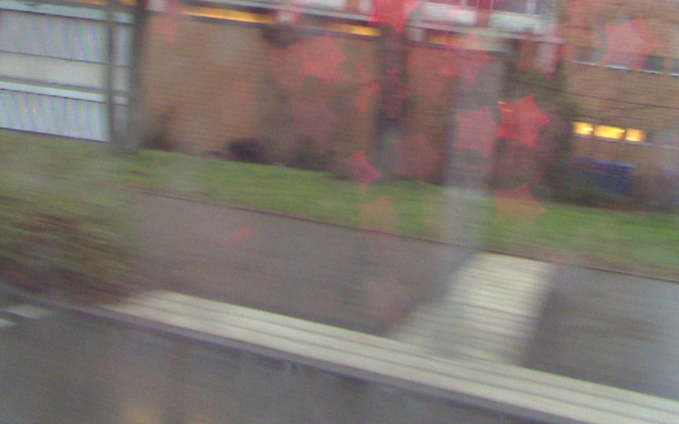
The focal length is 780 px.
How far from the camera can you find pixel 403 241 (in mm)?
11724

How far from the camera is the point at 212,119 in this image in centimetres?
2796

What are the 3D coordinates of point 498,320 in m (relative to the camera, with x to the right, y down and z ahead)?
(1.53, 1.00, 7.65)

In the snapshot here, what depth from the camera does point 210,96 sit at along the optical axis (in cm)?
2791

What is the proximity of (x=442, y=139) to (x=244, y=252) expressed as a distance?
18.9 meters

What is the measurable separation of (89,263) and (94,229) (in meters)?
0.46

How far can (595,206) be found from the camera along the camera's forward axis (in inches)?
899

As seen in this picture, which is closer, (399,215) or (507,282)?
(507,282)

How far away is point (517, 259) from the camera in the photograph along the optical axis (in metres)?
11.4

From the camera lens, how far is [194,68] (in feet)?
91.4

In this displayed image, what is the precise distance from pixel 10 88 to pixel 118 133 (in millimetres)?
12398

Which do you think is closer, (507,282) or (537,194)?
(507,282)

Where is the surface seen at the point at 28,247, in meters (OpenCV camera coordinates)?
(-2.70, 0.30, 6.73)

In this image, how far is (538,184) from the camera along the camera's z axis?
22.9 meters

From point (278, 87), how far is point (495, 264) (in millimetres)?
15501

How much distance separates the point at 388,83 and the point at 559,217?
490 cm

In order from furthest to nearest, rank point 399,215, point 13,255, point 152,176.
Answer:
point 152,176
point 399,215
point 13,255

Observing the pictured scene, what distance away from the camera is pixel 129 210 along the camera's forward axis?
7770 mm

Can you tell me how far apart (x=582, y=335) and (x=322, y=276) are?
2.76 metres

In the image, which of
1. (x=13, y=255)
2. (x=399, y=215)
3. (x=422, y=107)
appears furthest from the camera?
(x=422, y=107)

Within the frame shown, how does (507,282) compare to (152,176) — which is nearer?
(507,282)

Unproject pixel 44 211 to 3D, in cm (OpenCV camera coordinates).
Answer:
(-274, 0, 716)

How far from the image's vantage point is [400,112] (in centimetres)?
1844
